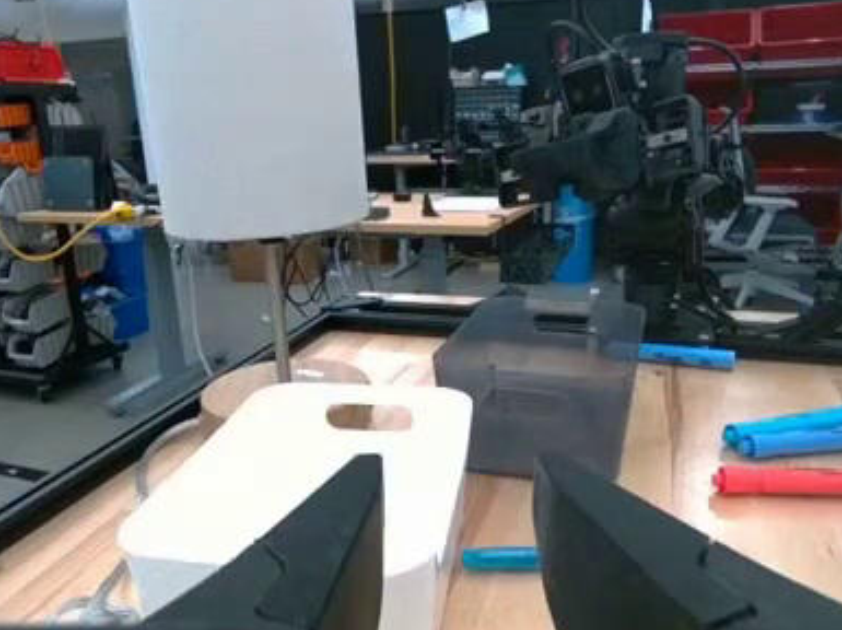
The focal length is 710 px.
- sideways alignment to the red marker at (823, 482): 10.3in to the right
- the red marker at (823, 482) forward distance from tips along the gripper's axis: 12.0in
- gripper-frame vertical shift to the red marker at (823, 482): 6.6in down
